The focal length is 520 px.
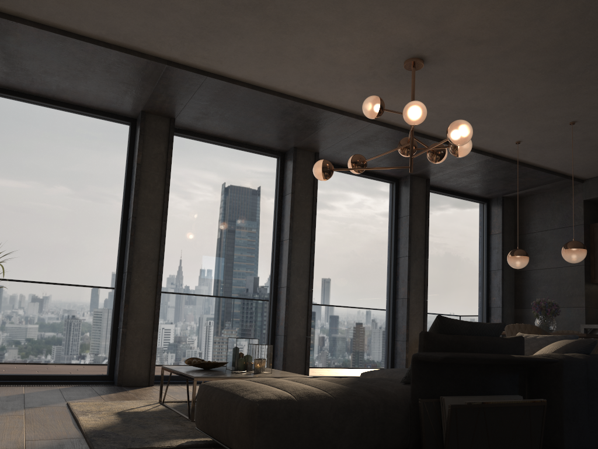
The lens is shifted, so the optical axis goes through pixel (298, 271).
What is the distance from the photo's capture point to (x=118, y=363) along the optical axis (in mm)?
5405

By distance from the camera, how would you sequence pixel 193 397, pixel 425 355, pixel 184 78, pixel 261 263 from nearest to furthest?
pixel 425 355, pixel 193 397, pixel 184 78, pixel 261 263

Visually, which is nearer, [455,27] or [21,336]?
[455,27]

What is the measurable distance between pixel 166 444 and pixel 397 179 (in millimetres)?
5864

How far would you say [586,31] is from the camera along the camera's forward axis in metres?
3.97

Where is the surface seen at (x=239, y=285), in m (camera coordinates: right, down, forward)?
(-0.74, 0.16, 6.43)

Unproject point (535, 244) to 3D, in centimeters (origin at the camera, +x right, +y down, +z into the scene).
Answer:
(372, -43, 812)

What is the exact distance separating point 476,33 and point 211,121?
3051mm

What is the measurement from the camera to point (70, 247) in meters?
5.55

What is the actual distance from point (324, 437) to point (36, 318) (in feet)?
13.4

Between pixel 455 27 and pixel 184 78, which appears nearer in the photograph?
pixel 455 27

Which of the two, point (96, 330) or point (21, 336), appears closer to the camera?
point (21, 336)

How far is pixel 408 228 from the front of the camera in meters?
7.41

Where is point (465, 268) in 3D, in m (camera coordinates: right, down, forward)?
(2.68, -0.05, 8.28)

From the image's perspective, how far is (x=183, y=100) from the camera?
17.8 feet

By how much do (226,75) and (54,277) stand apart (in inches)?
108

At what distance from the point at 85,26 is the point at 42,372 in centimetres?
337

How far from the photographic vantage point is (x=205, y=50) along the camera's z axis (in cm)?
452

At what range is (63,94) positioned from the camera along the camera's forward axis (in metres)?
5.42

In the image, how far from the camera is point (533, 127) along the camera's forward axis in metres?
5.79

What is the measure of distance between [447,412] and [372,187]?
5.36m

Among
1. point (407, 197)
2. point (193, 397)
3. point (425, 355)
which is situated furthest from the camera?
point (407, 197)

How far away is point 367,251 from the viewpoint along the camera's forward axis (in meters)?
7.39
